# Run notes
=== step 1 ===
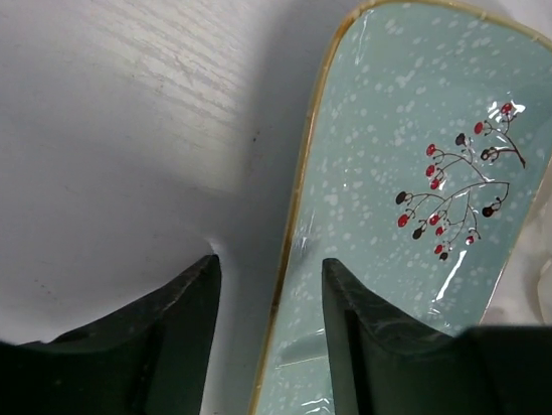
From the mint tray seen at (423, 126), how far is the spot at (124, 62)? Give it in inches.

4.6 in.

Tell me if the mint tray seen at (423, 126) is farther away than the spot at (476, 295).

No.

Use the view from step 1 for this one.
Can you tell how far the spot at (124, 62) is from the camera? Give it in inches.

4.4 in.

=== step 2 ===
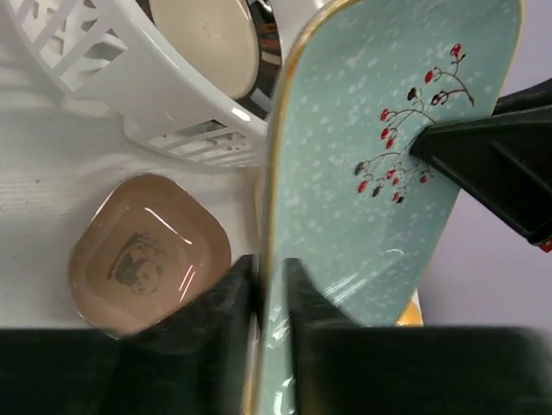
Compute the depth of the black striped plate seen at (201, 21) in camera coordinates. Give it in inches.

16.6 in.

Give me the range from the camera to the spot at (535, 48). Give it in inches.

27.2 in.

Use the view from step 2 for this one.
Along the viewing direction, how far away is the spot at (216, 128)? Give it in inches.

11.6 in.

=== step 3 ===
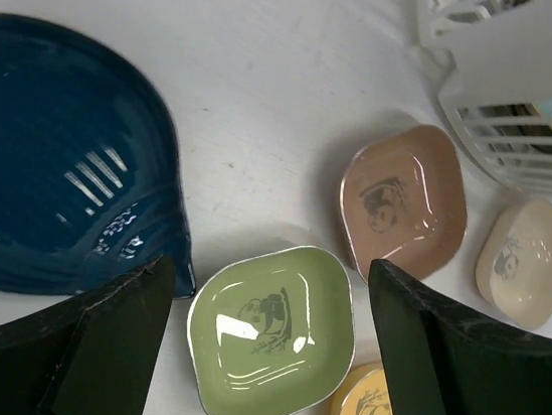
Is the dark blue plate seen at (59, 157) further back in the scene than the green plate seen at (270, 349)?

No.

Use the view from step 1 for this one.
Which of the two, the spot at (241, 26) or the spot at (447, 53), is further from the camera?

The spot at (447, 53).

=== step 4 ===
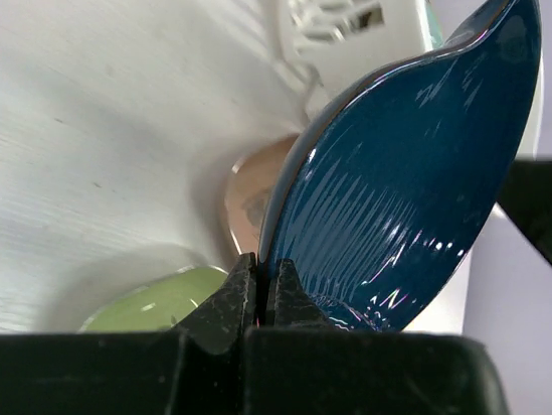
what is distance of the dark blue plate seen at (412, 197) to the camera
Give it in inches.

7.5 in.

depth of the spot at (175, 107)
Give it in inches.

12.6 in.

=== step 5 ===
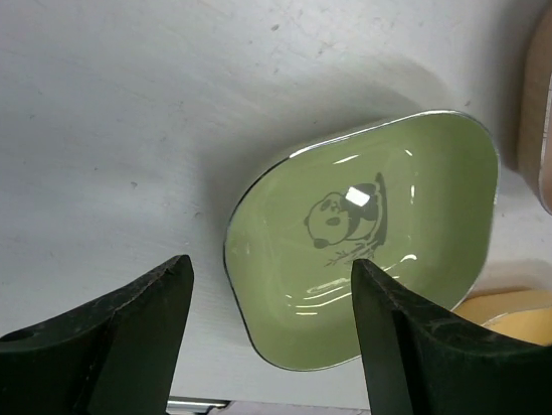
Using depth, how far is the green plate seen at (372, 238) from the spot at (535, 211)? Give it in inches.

5.1 in.

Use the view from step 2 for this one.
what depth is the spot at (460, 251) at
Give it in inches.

31.8 in.

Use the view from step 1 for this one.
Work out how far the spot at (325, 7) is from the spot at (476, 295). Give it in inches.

6.6 in.

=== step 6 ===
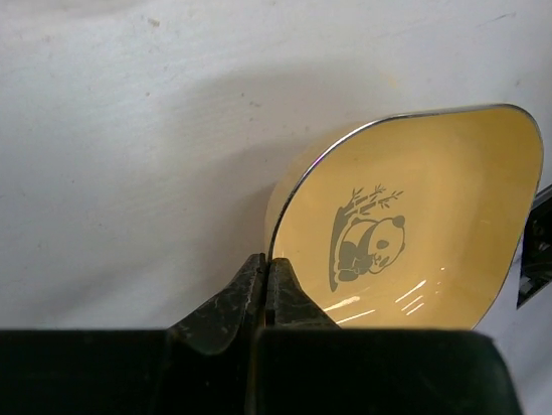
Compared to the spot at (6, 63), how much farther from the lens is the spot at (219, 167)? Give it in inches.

1.9 in.

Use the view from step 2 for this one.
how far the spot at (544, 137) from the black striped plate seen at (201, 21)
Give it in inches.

14.0 in.

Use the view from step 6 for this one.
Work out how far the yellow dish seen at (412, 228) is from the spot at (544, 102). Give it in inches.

7.9 in.

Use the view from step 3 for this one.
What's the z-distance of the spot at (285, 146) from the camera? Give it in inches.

13.4 in.

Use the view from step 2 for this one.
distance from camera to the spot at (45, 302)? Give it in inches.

12.0 in.

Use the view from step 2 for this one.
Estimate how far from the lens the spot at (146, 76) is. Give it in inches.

10.1 in.

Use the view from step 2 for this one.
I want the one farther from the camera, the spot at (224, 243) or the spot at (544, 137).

The spot at (224, 243).

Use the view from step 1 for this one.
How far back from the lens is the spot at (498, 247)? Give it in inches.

7.9 in.

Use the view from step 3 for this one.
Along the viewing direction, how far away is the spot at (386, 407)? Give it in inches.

16.4 in.

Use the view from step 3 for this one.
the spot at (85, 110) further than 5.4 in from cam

Yes.

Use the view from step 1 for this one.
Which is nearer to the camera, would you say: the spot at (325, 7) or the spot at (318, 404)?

The spot at (325, 7).

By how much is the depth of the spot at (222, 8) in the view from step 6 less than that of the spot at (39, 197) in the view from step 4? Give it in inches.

3.0 in.

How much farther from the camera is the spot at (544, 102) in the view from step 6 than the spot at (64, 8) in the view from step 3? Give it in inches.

1.9 in.

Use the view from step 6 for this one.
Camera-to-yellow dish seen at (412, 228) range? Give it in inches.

8.1 in.

